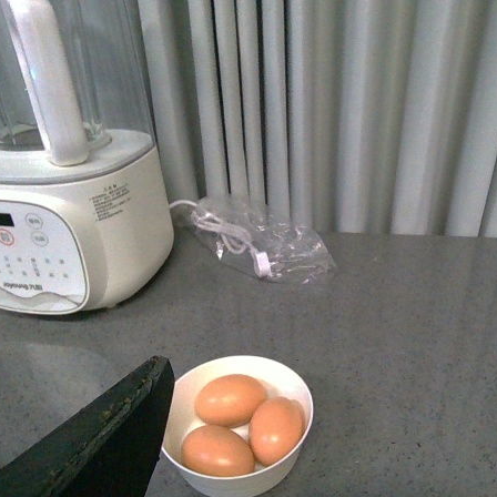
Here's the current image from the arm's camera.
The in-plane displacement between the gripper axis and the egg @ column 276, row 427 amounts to 0.03 m to the left and 0.20 m down.
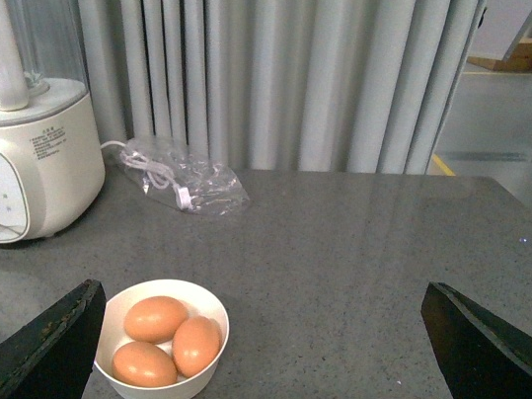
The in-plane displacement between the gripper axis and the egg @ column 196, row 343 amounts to 0.03 m to the left and 0.20 m down.
